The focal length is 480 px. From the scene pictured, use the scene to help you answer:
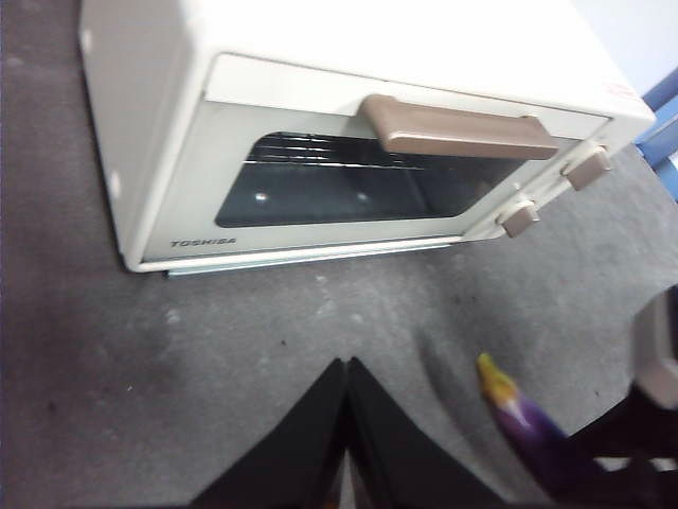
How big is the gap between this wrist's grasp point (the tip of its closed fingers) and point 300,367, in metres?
0.237

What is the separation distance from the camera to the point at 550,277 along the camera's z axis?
56.6cm

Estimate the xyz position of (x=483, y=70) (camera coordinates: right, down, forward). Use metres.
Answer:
(0.073, -0.099, 0.259)

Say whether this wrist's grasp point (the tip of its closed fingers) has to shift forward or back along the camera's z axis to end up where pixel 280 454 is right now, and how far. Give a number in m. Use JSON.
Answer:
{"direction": "back", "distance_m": 0.044}

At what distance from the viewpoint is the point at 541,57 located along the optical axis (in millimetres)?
308

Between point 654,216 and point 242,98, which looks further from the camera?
point 654,216

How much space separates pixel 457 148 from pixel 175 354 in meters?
0.216

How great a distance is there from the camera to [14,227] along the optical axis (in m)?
0.306

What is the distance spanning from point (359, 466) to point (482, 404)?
353 millimetres

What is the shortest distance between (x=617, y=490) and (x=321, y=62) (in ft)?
0.873

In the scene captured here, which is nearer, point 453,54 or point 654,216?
point 453,54

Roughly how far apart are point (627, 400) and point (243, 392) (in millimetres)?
238

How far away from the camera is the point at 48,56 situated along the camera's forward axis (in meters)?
0.385

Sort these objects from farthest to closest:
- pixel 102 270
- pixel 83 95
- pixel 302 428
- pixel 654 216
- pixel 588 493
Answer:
1. pixel 654 216
2. pixel 83 95
3. pixel 102 270
4. pixel 588 493
5. pixel 302 428

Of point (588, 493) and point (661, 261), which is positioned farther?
point (661, 261)

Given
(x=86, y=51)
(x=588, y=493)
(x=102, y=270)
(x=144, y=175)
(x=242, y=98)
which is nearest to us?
(x=242, y=98)

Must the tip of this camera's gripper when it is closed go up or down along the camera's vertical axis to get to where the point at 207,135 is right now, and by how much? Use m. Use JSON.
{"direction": "up", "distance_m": 0.083}

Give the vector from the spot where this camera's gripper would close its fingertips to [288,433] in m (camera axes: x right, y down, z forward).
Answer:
(-0.011, 0.002, -0.038)

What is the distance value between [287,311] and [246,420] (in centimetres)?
8.8

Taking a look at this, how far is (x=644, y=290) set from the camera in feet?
2.147

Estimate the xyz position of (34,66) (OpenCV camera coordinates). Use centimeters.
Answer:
(-24.3, -14.7, 37.5)

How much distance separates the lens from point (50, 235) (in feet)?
1.030

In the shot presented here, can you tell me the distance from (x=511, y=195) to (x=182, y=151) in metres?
0.296

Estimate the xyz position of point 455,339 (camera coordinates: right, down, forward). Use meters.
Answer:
(0.099, 0.077, 0.441)

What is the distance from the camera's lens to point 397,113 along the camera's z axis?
8.89 inches

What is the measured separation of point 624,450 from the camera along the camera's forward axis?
0.937 feet

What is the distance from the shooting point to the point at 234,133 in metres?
0.220
